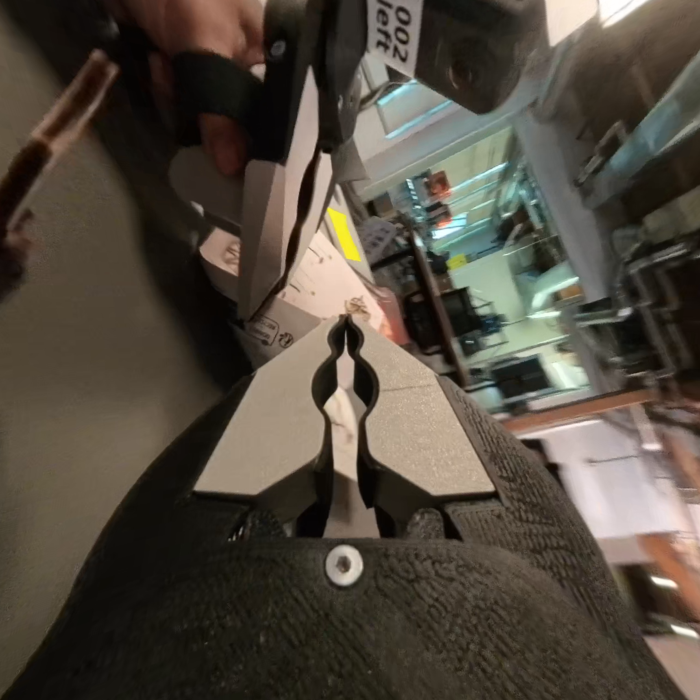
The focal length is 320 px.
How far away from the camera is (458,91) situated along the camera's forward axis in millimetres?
159

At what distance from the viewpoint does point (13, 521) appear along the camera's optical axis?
0.076 metres

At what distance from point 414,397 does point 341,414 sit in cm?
16.5

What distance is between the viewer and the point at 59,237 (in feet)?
0.349

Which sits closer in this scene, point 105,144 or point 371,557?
point 371,557

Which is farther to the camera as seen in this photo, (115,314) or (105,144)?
(105,144)

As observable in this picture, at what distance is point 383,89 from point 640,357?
5378mm

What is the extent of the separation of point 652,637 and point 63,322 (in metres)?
7.298

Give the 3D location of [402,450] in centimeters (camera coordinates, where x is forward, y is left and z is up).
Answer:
(7.4, -1.2, -2.3)

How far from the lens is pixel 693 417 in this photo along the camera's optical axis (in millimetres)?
3480

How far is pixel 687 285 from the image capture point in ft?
11.786

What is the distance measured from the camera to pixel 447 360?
2.616m

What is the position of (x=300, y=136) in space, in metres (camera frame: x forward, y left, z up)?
(0.127, 0.020, 0.086)

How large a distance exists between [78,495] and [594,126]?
5.841 meters

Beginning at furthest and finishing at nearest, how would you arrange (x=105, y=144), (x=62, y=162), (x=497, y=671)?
(x=105, y=144) → (x=62, y=162) → (x=497, y=671)

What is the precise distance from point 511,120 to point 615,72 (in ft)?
4.342

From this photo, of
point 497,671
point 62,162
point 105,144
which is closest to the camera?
point 497,671

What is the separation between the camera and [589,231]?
424.2 centimetres

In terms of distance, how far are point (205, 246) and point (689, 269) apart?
510.8cm

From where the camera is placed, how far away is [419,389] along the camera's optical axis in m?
0.092

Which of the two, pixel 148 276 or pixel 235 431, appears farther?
pixel 148 276

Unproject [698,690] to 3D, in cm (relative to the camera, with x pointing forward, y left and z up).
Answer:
(408.5, -439.1, -428.9)

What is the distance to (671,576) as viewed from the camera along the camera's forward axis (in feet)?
15.507
